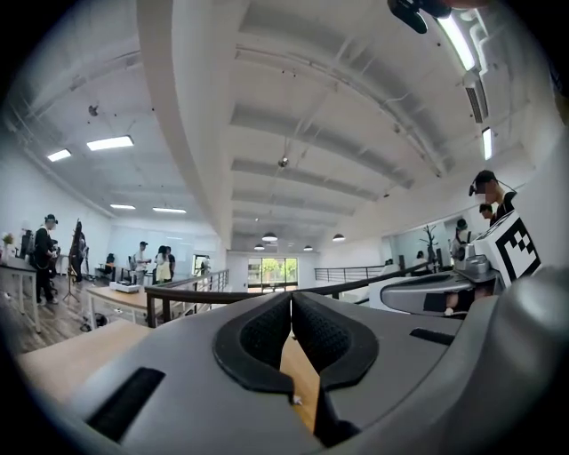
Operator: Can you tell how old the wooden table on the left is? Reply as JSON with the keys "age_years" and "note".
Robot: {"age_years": null, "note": "The table's age can't be told from the photo."}
Operator: I'm wondering how far the white beamed ceiling at (293, 115) is from the surface at (412, 193). Measure in meters. Just the number.
Robot: 4.85
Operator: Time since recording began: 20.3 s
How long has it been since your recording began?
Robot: 20.3 seconds
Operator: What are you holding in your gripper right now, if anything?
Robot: Nothing that I can see.
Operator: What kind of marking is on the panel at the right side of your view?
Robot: A black and white square marker pattern.
